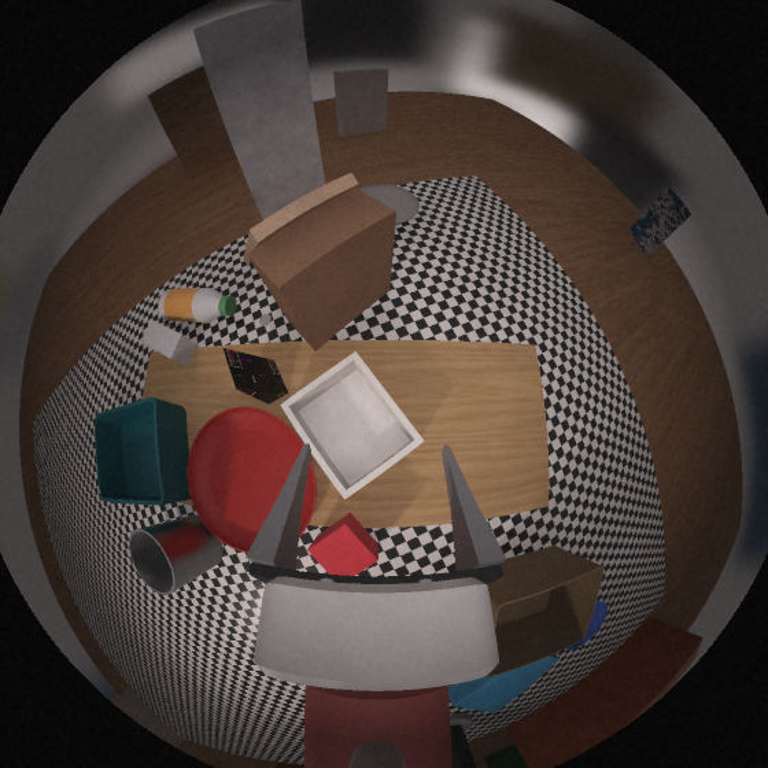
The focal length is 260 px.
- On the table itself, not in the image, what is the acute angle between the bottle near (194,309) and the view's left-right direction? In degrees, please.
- 9 deg
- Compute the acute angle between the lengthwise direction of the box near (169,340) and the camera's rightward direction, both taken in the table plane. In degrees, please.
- 21 deg
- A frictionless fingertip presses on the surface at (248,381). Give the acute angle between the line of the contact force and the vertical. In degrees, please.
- 70 deg
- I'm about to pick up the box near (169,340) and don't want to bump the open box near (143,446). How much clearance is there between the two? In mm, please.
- 60 mm
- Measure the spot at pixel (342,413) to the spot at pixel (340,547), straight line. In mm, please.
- 156 mm
